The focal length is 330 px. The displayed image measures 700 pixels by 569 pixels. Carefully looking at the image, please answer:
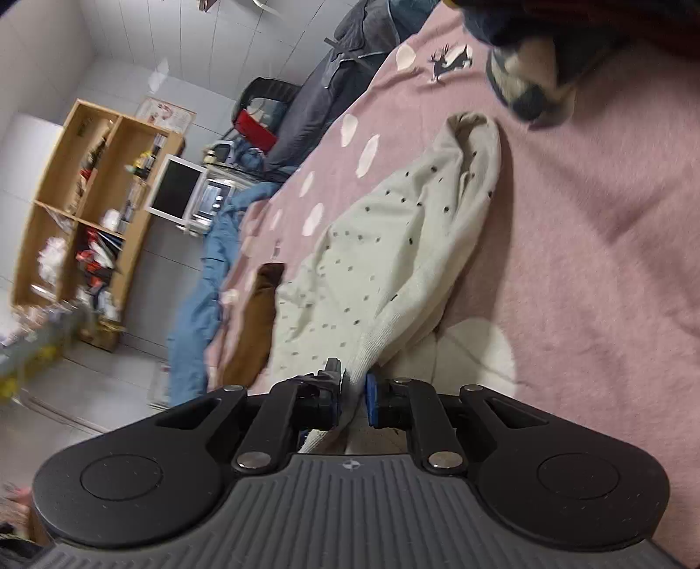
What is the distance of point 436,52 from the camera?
300mm

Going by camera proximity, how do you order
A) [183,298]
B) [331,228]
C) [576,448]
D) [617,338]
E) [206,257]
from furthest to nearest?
[183,298], [206,257], [331,228], [617,338], [576,448]

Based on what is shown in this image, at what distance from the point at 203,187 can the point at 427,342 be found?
1710 millimetres

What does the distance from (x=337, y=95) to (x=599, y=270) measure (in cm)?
107.7

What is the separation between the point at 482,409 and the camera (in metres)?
0.073

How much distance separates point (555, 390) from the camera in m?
0.100

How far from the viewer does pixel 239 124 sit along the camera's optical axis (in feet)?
5.666

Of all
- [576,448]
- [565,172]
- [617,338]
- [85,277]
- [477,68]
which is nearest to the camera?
[576,448]

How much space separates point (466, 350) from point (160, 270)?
2048 millimetres

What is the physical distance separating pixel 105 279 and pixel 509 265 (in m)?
1.973

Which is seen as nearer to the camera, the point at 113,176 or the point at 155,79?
the point at 113,176

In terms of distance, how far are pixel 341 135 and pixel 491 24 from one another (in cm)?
54.8

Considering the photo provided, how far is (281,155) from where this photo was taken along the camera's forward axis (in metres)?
1.612

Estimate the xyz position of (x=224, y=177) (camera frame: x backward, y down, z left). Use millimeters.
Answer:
(-1502, -561, 667)

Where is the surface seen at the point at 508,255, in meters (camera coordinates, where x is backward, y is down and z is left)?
(-0.143, -0.015, -0.073)

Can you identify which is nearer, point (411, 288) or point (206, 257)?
point (411, 288)

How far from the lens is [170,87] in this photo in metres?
2.091

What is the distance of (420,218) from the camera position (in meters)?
0.213

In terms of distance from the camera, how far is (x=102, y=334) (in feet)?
4.693

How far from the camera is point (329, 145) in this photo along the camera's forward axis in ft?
2.116

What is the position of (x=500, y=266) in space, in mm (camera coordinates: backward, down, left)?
(-146, -10, -70)

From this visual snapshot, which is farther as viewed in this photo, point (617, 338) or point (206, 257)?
point (206, 257)

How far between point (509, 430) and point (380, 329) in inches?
2.90
